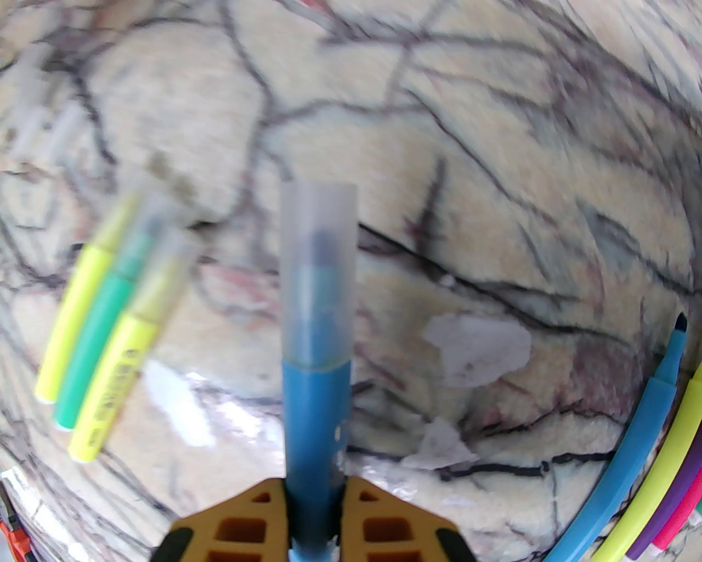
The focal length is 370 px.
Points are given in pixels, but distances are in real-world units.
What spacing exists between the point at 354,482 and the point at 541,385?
7.0 centimetres

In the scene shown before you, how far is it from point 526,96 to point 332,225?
3.77 inches

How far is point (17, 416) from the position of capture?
172 millimetres

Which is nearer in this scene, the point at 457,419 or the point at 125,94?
the point at 457,419

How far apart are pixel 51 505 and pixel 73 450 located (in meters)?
0.112

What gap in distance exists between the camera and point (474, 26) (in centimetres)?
10.2

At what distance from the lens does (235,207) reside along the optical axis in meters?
0.126

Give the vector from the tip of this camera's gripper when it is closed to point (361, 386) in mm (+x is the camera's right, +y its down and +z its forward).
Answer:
(12, -16, 26)

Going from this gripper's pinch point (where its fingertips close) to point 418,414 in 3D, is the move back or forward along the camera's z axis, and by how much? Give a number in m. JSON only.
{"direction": "forward", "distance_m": 0.021}

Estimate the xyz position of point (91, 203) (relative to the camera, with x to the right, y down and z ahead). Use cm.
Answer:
(-10.4, -3.7, 14.4)

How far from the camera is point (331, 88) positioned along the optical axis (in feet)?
0.382

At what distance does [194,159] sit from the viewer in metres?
0.130

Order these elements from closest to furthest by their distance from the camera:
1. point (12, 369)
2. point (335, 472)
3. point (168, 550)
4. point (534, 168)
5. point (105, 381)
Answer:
1. point (168, 550)
2. point (335, 472)
3. point (534, 168)
4. point (105, 381)
5. point (12, 369)

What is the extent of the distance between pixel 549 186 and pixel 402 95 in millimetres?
59

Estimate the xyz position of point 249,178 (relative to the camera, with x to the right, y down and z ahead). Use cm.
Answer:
(-2.3, -3.7, 12.4)

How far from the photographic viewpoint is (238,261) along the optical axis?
0.125 metres

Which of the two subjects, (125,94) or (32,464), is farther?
(32,464)

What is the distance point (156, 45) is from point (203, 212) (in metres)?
0.098

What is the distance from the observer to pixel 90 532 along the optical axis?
0.158 m

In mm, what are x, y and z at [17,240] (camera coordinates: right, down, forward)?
(-181, -27, 164)

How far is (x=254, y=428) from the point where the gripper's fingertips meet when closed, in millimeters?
43

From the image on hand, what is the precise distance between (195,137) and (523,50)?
132 mm

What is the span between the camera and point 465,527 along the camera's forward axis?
10.6 cm

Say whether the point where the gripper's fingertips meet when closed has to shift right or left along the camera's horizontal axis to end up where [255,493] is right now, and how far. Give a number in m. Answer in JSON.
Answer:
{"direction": "left", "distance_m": 0.017}

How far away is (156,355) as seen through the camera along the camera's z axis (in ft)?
0.444

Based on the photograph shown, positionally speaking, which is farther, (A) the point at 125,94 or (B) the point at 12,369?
(B) the point at 12,369

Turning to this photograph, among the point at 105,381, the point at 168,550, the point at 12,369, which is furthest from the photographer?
the point at 12,369
